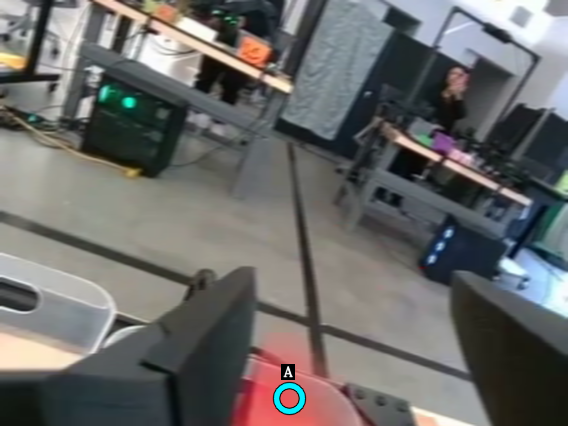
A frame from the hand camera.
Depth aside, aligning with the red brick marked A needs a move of 2.5 centimeters to the left and 13.4 centimeters down.
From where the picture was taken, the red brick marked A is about 25.1 centimeters away.
